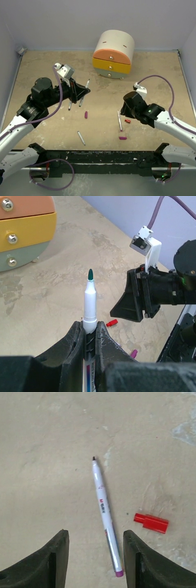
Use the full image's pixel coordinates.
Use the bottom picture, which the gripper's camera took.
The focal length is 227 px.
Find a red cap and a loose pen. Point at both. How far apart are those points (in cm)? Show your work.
Red cap: at (150, 523), depth ≈ 22.3 cm
Loose pen: at (106, 520), depth ≈ 24.1 cm
Difference in the image plane ≈ 4.3 cm
Depth difference = 24.1 − 22.3 = 1.8 cm
Straight-line distance = √(difference in the image plane² + depth difference²) = √(4.3² + 1.8²) = 4.7 cm
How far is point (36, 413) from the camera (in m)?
0.24
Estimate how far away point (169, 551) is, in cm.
23.6
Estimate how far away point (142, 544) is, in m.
0.11
